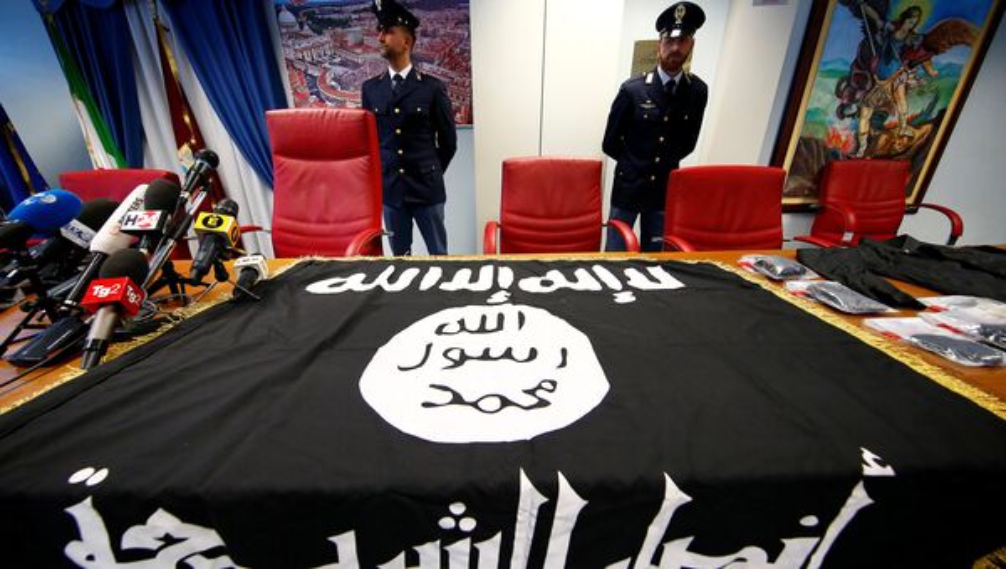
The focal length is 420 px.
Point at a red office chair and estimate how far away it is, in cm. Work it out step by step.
Location: (865, 203)
Opposite edges: (822, 205), (953, 210)
Size in the image = √((953 − 822)² + (210 − 205)²) = 131 px
True size ≈ 61.9 cm
Depth = focal length × true size ÷ size in the image = 420 × 61.9 ÷ 131 = 198.5 cm
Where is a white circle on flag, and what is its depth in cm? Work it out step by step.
Location: (485, 375)
Opposite edges: (361, 381), (602, 370)
Size in the image = √((602 − 361)² + (381 − 370)²) = 241 px
True size ≈ 38.1 cm
Depth = focal length × true size ÷ size in the image = 420 × 38.1 ÷ 241 = 66.4 cm
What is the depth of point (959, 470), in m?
0.526
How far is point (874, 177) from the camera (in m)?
1.982
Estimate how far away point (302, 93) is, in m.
2.082
